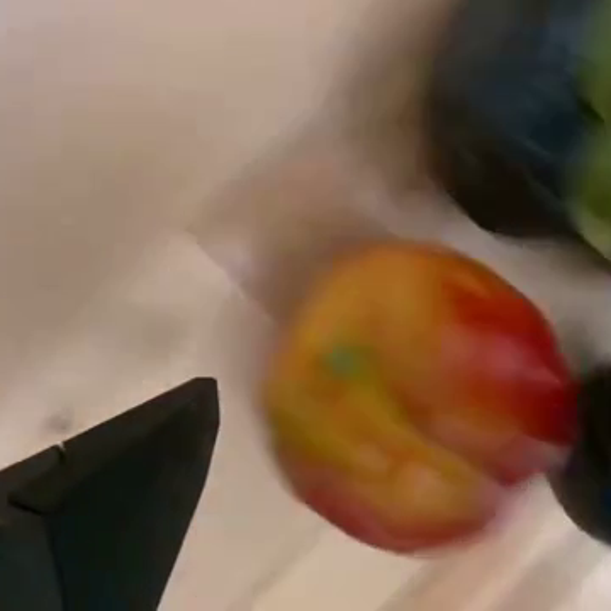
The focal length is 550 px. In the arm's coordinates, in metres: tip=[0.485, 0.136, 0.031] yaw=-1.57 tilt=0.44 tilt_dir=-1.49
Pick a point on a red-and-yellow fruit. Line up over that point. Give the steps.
Red-and-yellow fruit: at (409, 399)
Spot straight below the gripper: (414, 403)
Error right in the image ≈ -0.005 m
Error up in the image ≈ 0.005 m
Image right, in the arm's axes = (cos(yaw), sin(yaw)) = (cos(-1.57), sin(-1.57)) = (0.001, -1.000)
Image up, in the arm's axes = (-sin(yaw), cos(yaw)) = (1.000, 0.001)
Move = error right × image right + error up × image up = -0.005 × (0.001, -1.000) + 0.005 × (1.000, 0.001) = (0.005, 0.005) m
New position = tip + move = (0.485, 0.136) + (0.005, 0.005) = (0.490, 0.141) m
Length of the move = √(0.005² + 0.005²) = 0.007 m
Lined up already (within 0.02 m)? 0.007 < 0.02, so yes
